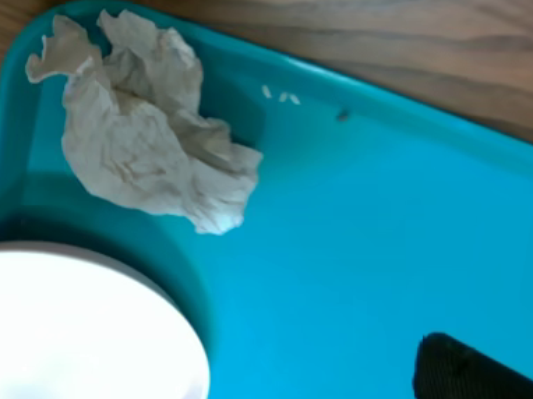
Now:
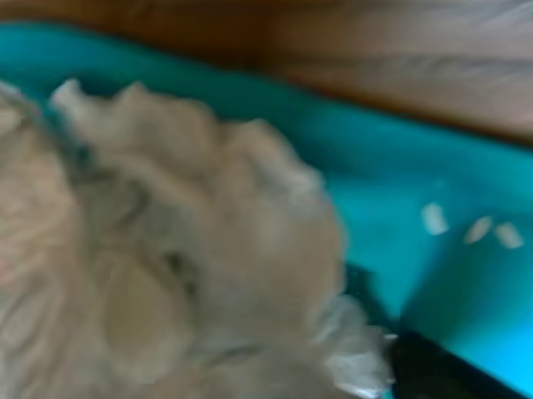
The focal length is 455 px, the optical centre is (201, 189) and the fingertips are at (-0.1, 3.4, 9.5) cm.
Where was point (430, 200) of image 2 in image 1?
[263, 82]
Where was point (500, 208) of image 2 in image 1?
[290, 86]
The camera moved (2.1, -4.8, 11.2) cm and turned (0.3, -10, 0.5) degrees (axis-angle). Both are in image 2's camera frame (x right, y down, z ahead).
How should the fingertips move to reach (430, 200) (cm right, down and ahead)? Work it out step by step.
In image 1: (263, 82)
Lens distortion: small
With the camera's turn undone = (263, 82) rotated by (-0.3, 10, -0.5) degrees = (346, 79)
Shift in y = 79 - 200 = -121 px
Pixels from centre = 79 - 189 = -110 px
Depth = (focal length * move down - pixels from centre * move ahead) / shift = (455 * (-4.8) - (-110) * 11.2) / (-121) = (-2184 - (-1232)) / (-121) = -952 / (-121) = 7.9 cm
Right of the camera = (x - centre x) * depth / focal length = (430 - 201) * 7.9 / 455 = 4.0 cm
Down from the camera = (y - centre y) * depth / focal length = (200 - 189) * 7.9 / 455 = 0.2 cm
Offset = (right, down, depth) - fingertips = (4.0, 0.2, 7.9) - (-0.1, 3.4, 9.5) = (4.1, -3.2, -1.6) cm
Would closing now pinch that exact spot? no
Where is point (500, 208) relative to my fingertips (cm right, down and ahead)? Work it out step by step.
In image 1: (290, 86)
Lens distortion: small
With the camera's turn undone = (290, 86) rotated by (-0.3, 10, -0.5) degrees = (375, 82)
Shift in y = 82 - 208 = -126 px
Pixels from centre = 82 - 189 = -107 px
Depth = (focal length * move down - pixels from centre * move ahead) / shift = (455 * (-4.8) - (-107) * 11.2) / (-126) = (-2184 - (-1198.4)) / (-126) = -985.6 / (-126) = 7.8 cm
Right of the camera = (x - centre x) * depth / focal length = (500 - 201) * 7.8 / 455 = 5.1 cm
Down from the camera = (y - centre y) * depth / focal length = (208 - 189) * 7.8 / 455 = 0.3 cm
Offset = (right, down, depth) - fingertips = (5.1, 0.3, 7.8) - (-0.1, 3.4, 9.5) = (5.2, -3.1, -1.7) cm
Would closing now pinch that exact spot? no
